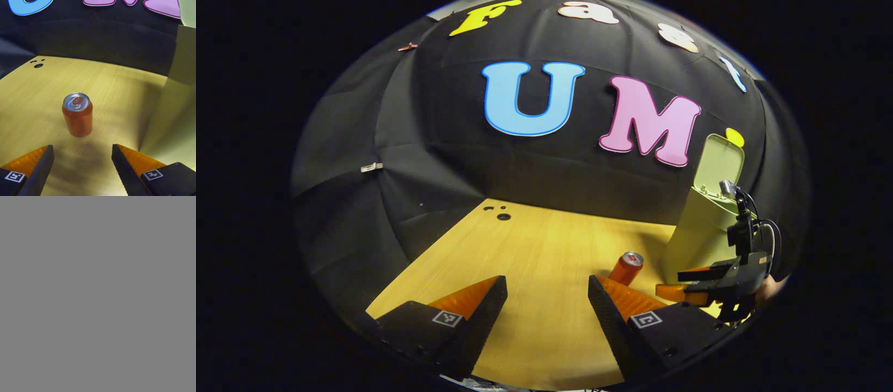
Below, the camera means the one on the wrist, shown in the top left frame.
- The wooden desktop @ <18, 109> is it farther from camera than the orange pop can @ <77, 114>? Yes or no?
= Yes
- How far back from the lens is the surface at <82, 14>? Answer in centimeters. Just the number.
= 33.7
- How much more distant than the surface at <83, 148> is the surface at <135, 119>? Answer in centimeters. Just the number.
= 7.1
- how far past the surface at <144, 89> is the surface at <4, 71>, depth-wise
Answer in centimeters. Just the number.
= 20.7
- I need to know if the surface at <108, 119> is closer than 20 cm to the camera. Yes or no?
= No
